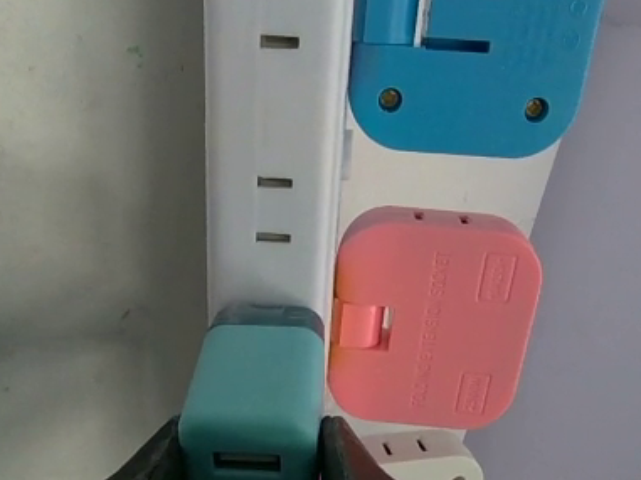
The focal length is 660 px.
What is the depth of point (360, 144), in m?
0.28
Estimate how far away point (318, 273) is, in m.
0.15
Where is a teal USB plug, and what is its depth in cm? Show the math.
Location: (253, 408)
Edges: (178, 430), (316, 439)
Apparent span = √((316 − 178)² + (439 − 430)²) = 138 px
Actual span ≈ 2.6 cm
Depth = focal length × actual span ÷ apparent span = 660 × 2.6 ÷ 138 = 12.4 cm
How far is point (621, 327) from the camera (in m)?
0.68
